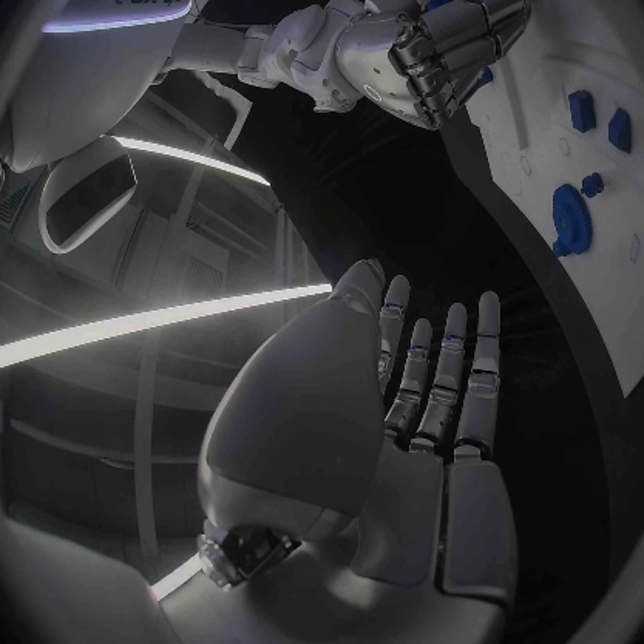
point <192, 189>/point <254, 250> farther from lens - point <254, 250>
lens-to-point <220, 192> distance - 229 cm
point <233, 360> or point <320, 201> in front - point <320, 201>
shallower of point <170, 260> and point <238, 249> - point <170, 260>
Euclidean distance point <192, 189> to point <254, 250> - 97 cm
Distance (point <220, 192>, point <320, 201>) - 173 cm
distance between point <170, 260> and point <233, 360> - 106 cm
